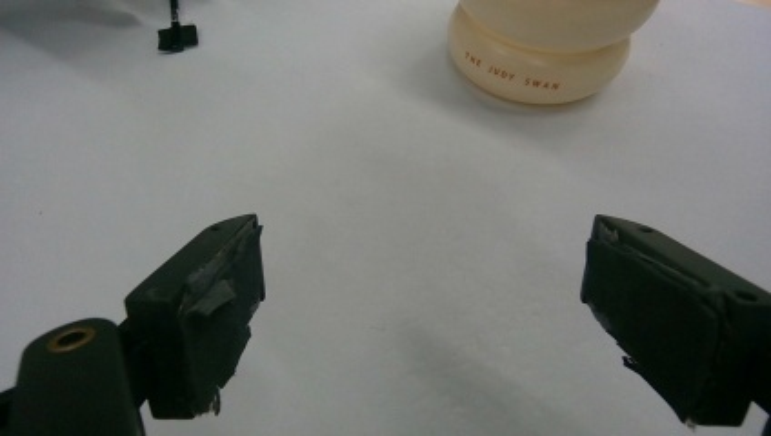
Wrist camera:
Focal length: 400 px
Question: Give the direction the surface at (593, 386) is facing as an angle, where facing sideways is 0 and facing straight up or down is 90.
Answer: 90 degrees.

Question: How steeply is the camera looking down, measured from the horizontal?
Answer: 56 degrees.

